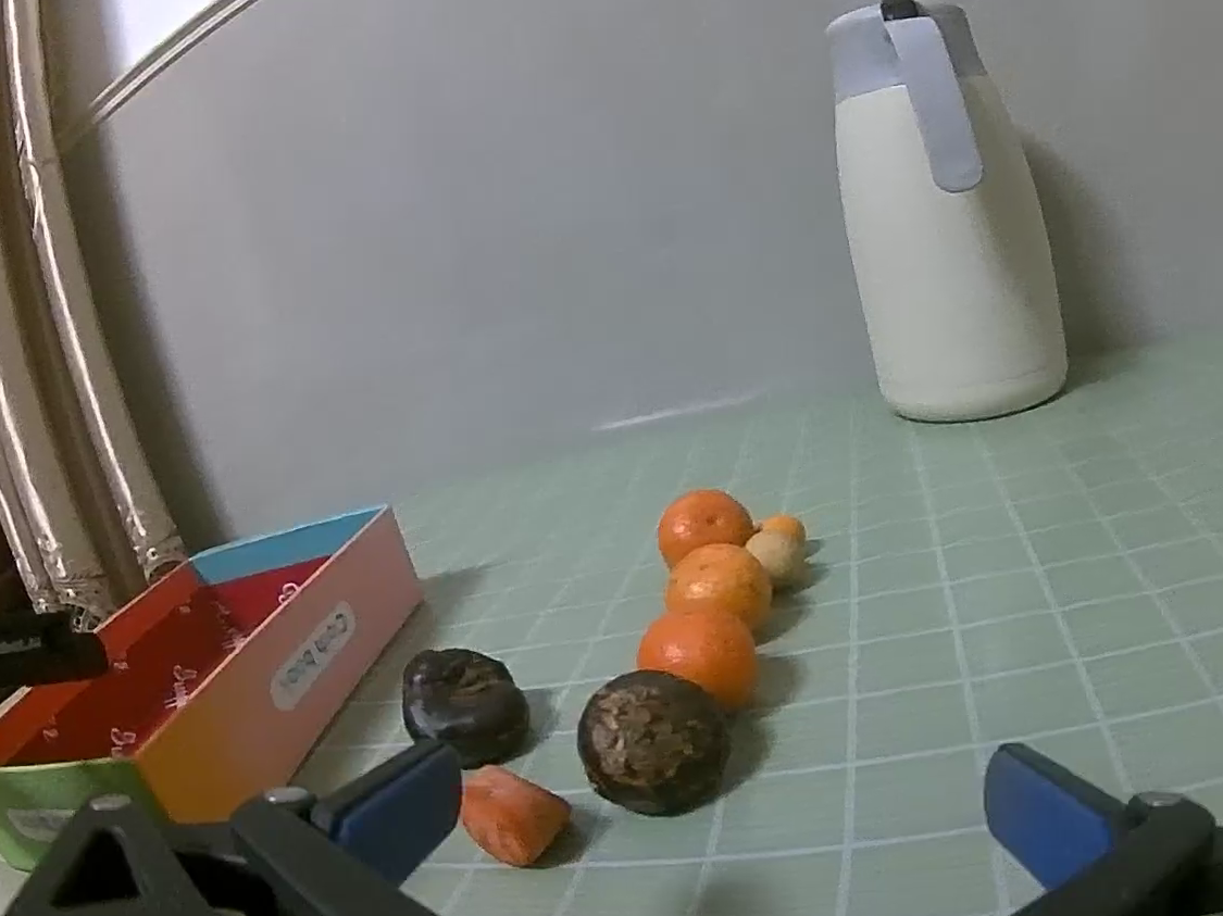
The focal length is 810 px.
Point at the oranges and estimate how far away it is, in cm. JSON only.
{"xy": [698, 650], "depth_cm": 25.8}
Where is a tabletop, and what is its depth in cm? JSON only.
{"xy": [1183, 580], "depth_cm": 27.2}
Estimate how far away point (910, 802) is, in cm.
21.4
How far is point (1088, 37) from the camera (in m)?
0.482
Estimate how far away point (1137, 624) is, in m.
0.257
